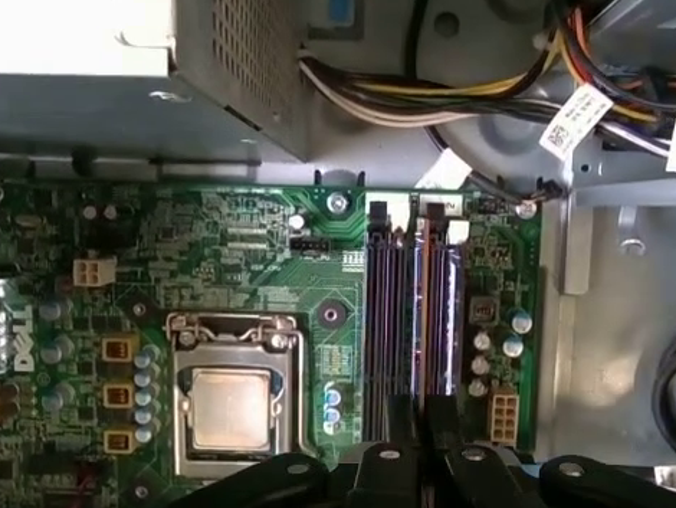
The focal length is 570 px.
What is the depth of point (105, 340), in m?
0.215
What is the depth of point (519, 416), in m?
0.228
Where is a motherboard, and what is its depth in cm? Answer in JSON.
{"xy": [137, 341], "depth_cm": 22.1}
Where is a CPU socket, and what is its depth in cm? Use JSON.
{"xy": [239, 363], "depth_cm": 22.0}
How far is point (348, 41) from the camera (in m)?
0.221
